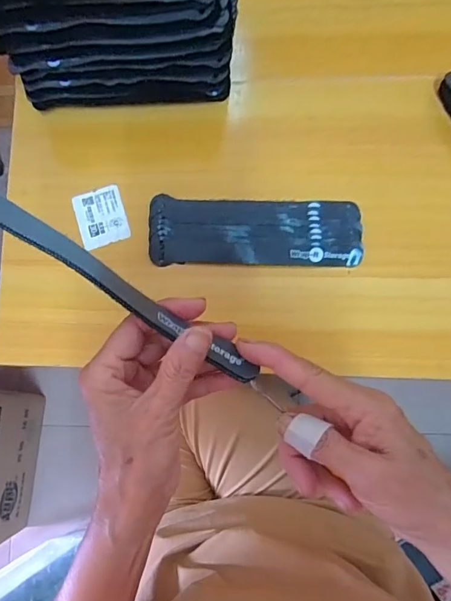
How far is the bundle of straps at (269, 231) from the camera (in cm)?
41.4
